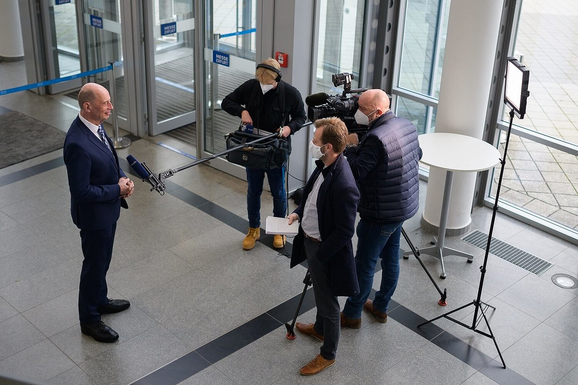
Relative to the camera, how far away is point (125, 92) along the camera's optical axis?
7.95 meters

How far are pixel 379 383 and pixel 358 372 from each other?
0.55ft

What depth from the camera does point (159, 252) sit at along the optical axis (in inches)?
215

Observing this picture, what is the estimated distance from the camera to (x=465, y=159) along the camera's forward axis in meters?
4.94

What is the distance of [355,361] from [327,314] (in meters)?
0.55

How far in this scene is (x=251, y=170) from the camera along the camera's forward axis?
5.30m

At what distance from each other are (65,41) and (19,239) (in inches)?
154

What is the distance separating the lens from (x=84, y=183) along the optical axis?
12.4 feet

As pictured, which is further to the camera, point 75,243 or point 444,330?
point 75,243

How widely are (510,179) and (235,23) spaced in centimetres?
342

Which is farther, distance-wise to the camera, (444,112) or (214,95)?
(214,95)

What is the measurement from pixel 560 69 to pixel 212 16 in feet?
11.9

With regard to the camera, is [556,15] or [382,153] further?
[556,15]

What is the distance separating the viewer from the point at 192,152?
25.0 ft

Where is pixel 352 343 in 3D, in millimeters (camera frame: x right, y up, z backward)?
(462, -1103, -4395)

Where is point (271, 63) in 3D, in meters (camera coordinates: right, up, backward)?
(-0.14, 1.06, -4.93)

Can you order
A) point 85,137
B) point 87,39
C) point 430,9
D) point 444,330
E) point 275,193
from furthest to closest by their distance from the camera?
point 87,39, point 430,9, point 275,193, point 444,330, point 85,137

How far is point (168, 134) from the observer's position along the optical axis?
26.6 feet

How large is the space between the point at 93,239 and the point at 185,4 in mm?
4539

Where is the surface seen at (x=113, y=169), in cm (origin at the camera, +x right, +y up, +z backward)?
(-116, 15, -398)

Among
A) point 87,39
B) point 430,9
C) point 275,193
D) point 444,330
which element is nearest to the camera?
point 444,330

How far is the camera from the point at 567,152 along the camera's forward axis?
5836mm

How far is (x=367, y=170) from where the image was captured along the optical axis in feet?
12.8
